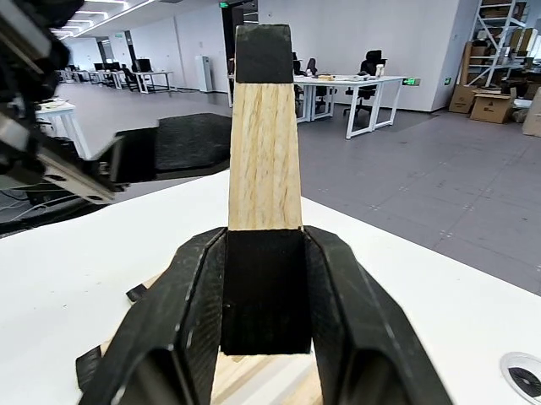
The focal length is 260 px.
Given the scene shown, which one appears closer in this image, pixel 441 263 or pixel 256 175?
pixel 256 175

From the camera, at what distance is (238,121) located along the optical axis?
0.11m

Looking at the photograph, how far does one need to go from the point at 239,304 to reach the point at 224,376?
208mm

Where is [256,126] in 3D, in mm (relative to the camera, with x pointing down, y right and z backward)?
(-40, -5, -112)

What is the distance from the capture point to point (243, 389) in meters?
0.25

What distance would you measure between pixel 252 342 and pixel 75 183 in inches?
4.00

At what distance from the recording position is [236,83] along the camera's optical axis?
0.12 metres

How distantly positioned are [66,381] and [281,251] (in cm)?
30.7

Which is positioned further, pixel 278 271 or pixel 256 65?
pixel 256 65

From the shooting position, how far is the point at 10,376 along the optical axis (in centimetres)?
26.0

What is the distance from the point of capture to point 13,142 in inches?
3.18

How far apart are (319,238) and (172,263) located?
45 mm

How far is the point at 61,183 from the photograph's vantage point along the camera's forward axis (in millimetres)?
111

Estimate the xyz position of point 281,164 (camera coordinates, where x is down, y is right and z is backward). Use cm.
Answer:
(-2.3, 0.6, -10.6)

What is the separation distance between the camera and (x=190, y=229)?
0.48 m

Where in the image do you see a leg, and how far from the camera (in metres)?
(265, 152), 0.108 metres

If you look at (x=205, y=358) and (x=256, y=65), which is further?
(x=256, y=65)

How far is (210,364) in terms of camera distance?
0.07m
